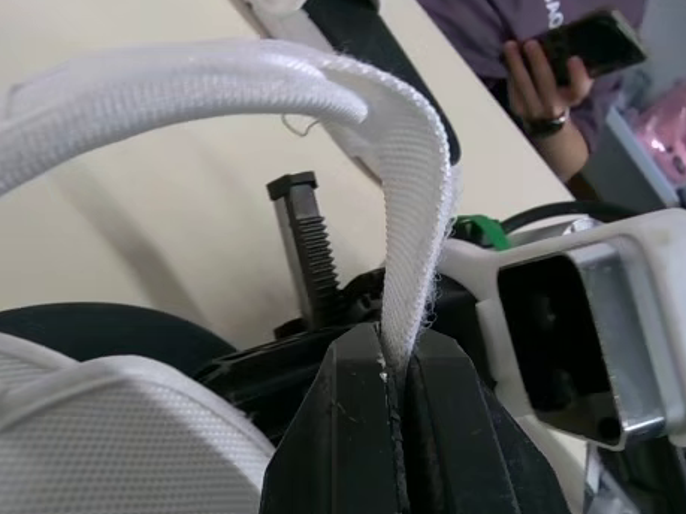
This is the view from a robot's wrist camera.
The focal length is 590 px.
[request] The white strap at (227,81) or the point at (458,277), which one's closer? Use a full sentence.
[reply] Of the point at (458,277) and the white strap at (227,81), nearest the camera position is the white strap at (227,81).
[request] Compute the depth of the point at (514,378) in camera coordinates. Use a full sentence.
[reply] The point at (514,378) appears at a camera distance of 6.1 inches.
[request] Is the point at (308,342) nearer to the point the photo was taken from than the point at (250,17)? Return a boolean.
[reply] true
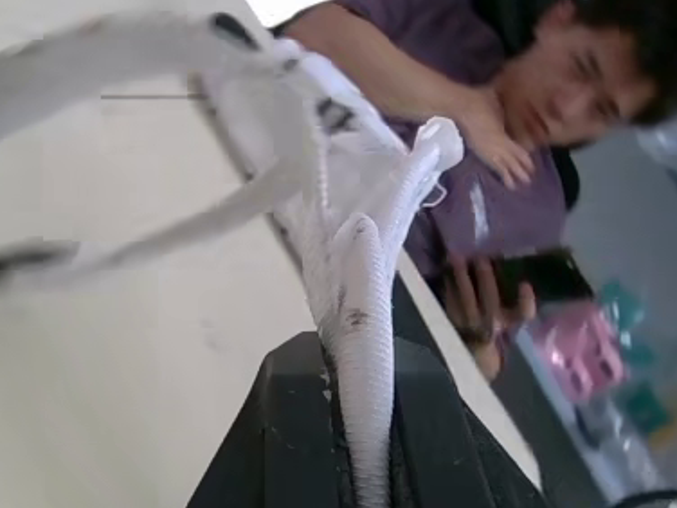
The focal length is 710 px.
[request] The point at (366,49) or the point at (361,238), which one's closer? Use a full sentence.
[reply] Of the point at (361,238) and the point at (366,49), nearest the camera position is the point at (361,238).
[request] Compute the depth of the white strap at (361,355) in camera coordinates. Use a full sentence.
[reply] The white strap at (361,355) appears at a camera distance of 2.8 inches.
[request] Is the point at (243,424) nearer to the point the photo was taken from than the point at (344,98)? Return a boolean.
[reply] true
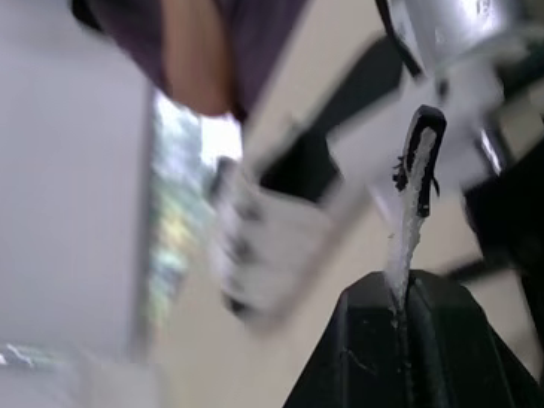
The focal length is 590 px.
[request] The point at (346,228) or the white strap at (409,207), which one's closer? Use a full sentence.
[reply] Of the white strap at (409,207) and the point at (346,228), nearest the camera position is the white strap at (409,207).
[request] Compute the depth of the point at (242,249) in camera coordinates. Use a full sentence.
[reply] The point at (242,249) appears at a camera distance of 16.8 inches.
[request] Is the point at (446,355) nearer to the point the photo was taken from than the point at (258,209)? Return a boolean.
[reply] true
